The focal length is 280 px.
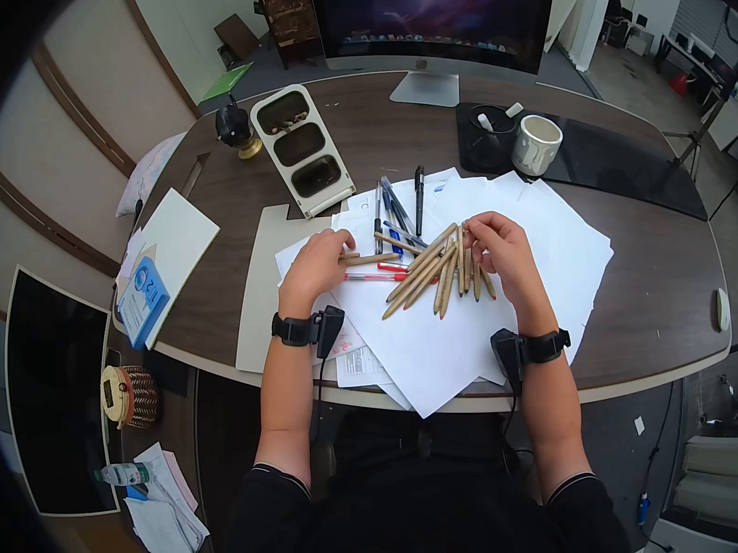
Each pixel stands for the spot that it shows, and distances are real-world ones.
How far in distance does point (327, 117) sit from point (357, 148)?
16.4 cm

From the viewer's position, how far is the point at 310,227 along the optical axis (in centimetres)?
50.5

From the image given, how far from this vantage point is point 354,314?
16.79 inches

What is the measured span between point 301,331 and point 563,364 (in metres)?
0.332

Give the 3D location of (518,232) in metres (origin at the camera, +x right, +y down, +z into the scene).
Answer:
(0.184, -0.055, 0.314)

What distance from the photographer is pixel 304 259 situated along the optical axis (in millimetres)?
363

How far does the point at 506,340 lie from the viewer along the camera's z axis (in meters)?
0.303

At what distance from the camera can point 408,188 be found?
1.587 feet

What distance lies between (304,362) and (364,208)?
283 mm

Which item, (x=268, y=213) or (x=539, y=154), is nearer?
(x=539, y=154)

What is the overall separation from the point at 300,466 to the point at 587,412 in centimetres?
132.4

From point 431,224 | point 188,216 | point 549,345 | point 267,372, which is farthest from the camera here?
point 188,216

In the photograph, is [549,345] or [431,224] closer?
[549,345]

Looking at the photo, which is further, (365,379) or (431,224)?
(431,224)

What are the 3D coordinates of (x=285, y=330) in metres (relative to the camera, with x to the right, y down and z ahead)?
(-0.104, 0.065, 0.334)

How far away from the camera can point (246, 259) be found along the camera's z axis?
510 mm

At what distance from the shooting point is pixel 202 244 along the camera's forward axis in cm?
55.3

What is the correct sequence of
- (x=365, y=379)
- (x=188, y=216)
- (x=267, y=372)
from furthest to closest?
(x=188, y=216) → (x=365, y=379) → (x=267, y=372)

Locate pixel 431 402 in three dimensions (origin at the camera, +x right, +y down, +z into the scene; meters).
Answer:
(0.081, 0.172, 0.351)

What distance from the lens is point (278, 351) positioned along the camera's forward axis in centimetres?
34.0

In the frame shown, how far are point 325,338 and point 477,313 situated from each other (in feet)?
0.724

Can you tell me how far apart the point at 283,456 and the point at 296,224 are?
38.9cm

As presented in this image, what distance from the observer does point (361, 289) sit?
0.439 m
